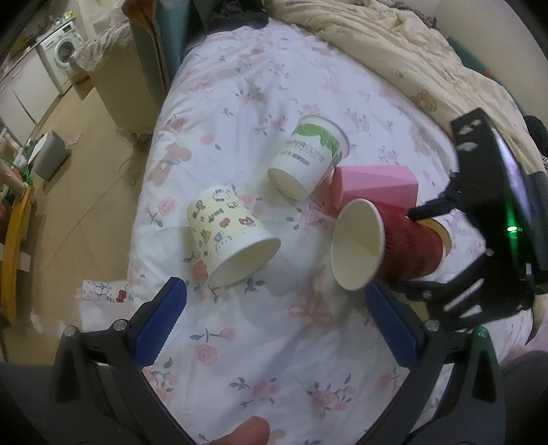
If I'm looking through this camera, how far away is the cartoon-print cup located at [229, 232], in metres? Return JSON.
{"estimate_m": 0.155}
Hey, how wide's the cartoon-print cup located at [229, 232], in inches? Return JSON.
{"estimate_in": 2.3}
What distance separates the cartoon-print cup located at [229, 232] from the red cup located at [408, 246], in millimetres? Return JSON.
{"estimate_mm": 154}
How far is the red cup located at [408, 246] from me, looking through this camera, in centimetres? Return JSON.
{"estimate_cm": 16.1}
